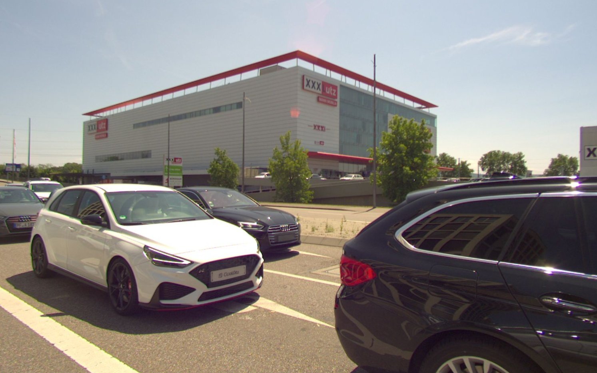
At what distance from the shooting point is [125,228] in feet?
15.1

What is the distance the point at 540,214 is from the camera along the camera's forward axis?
2.07 meters

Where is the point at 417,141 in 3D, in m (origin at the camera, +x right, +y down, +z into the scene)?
(10.07, -3.74, 34.36)

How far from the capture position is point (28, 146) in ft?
193

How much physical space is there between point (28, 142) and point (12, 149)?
56.0ft

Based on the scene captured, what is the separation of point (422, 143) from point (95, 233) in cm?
3193

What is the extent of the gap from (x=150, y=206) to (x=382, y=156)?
31291mm

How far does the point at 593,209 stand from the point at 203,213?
4.83 m

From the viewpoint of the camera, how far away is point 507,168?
2793mm

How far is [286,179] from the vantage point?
4204 centimetres

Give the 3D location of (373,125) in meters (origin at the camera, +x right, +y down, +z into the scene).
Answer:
(5.72, -4.56, 30.78)

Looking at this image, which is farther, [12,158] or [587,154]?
[12,158]

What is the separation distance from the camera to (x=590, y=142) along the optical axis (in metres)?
31.2

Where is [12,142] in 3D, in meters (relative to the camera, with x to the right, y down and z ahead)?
(-52.61, -7.91, 70.46)

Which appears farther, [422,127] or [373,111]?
[422,127]

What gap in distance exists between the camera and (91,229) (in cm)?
480

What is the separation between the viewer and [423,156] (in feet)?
108

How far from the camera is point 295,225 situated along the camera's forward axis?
8156 millimetres

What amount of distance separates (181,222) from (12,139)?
8365 centimetres

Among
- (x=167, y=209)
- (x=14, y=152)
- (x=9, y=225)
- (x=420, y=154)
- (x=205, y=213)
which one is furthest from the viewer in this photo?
(x=14, y=152)

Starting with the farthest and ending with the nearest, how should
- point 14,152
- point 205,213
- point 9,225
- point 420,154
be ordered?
1. point 14,152
2. point 420,154
3. point 9,225
4. point 205,213

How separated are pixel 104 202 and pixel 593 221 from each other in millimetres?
4899

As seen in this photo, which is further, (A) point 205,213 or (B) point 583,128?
(B) point 583,128
